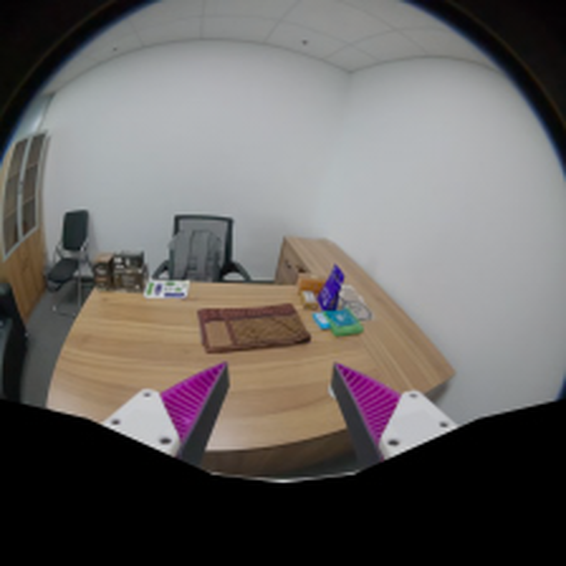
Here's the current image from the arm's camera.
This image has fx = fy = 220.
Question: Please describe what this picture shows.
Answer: The picture shows a fisheye view of an office with white walls, in which a gripper with two magenta-lined fingers faces a wooden desk holding a folded brown cloth and assorted small items, with chairs beyond it.

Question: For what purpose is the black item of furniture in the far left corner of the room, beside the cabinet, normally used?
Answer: Sitting.

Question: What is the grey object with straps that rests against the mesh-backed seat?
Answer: It appears to be a grey backpack.

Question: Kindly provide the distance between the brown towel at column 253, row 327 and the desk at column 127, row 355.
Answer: 44cm

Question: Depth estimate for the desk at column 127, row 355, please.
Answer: 52cm

